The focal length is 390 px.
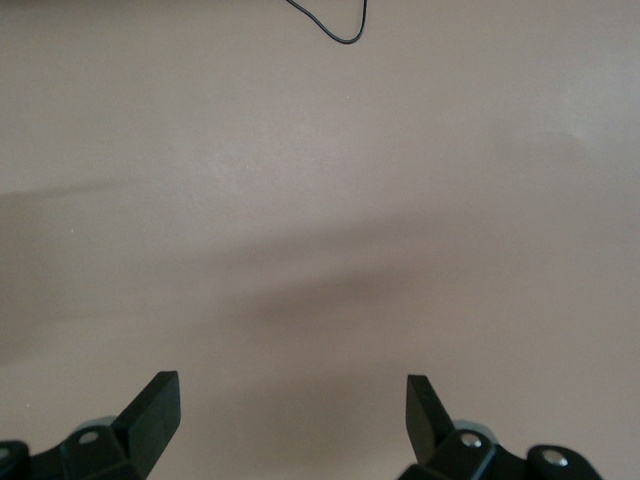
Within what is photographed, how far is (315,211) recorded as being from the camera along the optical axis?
0.53 m

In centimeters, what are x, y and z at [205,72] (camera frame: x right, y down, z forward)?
(-14.9, -21.6, 49.1)

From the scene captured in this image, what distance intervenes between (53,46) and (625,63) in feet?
2.51

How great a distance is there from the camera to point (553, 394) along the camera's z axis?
596mm

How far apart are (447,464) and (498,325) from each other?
0.54 meters

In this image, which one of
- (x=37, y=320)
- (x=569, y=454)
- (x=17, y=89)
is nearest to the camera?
(x=569, y=454)

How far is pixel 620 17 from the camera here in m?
0.54

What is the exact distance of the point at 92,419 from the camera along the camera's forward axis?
524 mm

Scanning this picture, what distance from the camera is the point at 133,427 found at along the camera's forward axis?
113 millimetres

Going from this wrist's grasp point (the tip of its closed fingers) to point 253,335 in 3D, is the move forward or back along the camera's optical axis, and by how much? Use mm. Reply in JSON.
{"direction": "forward", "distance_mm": 372}

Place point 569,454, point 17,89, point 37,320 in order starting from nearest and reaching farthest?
point 569,454, point 17,89, point 37,320

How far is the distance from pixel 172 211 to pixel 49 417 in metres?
0.33

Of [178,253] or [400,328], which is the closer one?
[178,253]

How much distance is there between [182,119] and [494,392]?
1.947 ft

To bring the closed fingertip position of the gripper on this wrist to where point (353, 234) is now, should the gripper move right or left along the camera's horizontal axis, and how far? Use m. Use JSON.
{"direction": "right", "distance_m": 0.053}

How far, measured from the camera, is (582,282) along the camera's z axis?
57.9cm

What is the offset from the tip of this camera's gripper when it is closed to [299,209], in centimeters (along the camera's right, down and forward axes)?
(-2.0, -10.3, 35.9)

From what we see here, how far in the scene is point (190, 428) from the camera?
541mm

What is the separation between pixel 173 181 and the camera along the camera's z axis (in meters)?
0.50

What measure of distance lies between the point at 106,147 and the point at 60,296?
204mm

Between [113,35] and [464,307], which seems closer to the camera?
[113,35]

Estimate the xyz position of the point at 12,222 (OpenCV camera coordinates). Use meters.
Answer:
(-0.394, -0.024, 0.487)

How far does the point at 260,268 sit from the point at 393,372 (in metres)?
0.25

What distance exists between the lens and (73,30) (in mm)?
470

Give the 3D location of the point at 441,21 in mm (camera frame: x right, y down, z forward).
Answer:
(159, -295, 514)

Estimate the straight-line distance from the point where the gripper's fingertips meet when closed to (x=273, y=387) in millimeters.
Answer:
415
